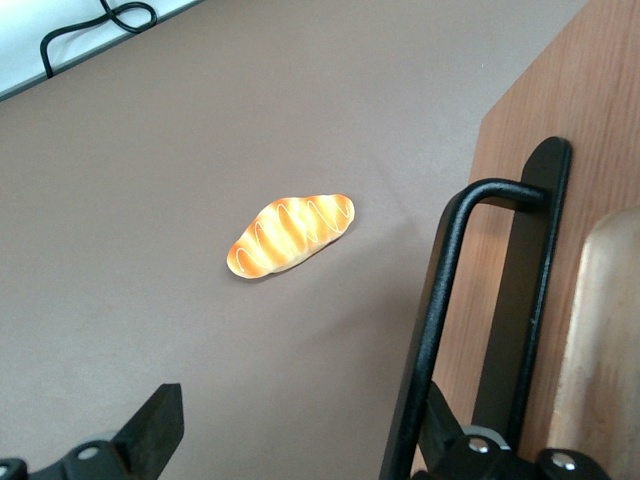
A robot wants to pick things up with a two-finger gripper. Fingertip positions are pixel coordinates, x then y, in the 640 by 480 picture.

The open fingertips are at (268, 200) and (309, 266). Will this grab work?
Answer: Yes

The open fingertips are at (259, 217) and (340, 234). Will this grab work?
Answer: No

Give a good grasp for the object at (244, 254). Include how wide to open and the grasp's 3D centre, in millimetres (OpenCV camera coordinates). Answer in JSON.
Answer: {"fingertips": [[266, 198], [314, 267]], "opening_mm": 85, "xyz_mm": [-33, -13, 388]}

